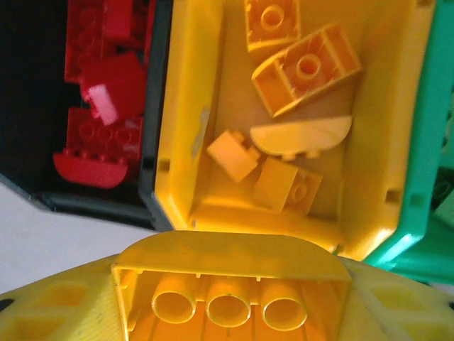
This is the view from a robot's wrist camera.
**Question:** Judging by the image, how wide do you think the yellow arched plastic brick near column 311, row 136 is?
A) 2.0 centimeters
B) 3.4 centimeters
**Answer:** A

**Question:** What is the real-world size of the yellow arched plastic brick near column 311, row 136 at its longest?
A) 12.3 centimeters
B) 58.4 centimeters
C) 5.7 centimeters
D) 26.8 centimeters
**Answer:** C

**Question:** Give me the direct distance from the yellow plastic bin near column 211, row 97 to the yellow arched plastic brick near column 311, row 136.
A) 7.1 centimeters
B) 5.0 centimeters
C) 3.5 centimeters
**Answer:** A

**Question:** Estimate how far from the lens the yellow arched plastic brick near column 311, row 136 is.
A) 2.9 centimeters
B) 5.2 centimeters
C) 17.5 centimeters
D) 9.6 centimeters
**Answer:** C

